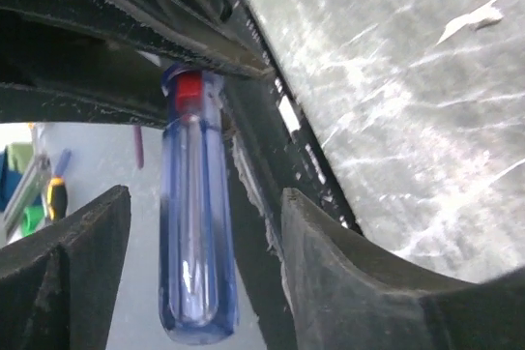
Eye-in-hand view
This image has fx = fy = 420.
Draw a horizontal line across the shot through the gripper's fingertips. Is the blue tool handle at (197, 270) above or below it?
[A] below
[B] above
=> A
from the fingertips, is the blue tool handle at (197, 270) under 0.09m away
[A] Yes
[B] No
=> A
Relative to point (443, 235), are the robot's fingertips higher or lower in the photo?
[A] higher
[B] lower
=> A
